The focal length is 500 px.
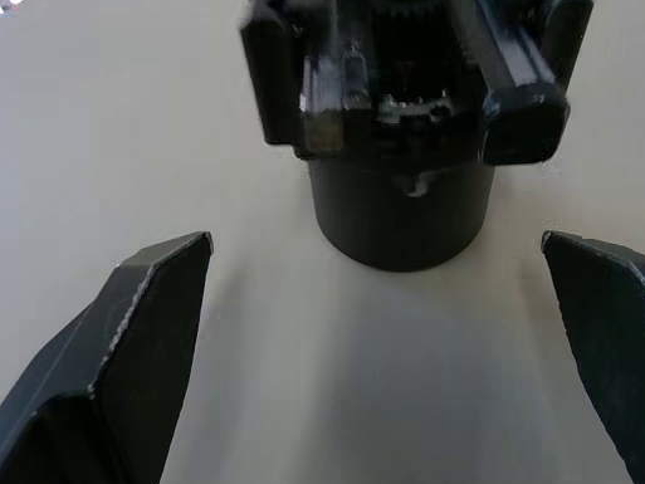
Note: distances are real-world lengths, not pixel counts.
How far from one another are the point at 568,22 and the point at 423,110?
2.5 centimetres

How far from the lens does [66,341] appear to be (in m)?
0.065

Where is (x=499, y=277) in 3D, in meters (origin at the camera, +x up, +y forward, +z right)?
(-0.009, 0.124, 0.044)

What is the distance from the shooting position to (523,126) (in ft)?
0.214

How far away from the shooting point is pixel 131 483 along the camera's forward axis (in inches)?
2.65

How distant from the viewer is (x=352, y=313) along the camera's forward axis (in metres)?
0.122

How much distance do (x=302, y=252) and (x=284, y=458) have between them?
0.053m

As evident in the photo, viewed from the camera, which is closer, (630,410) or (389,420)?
(630,410)

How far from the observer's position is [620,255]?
77mm

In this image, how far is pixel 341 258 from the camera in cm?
13.3

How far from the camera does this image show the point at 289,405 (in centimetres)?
11.0

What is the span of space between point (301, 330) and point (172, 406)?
0.045 m

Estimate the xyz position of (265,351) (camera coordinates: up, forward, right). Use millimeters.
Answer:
(-25, 118, -13)

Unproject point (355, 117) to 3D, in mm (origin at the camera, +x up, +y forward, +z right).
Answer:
(17, 67, 4)

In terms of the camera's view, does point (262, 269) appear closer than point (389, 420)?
No

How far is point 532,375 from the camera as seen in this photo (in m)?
0.107

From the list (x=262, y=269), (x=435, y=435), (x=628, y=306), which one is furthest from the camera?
(x=262, y=269)

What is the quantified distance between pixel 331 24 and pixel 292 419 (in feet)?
0.258

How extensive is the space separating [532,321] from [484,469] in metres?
0.037

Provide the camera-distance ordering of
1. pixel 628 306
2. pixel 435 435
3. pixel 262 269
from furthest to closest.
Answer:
pixel 262 269
pixel 435 435
pixel 628 306

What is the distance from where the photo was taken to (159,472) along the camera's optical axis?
74 millimetres

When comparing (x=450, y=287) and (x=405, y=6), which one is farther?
(x=450, y=287)
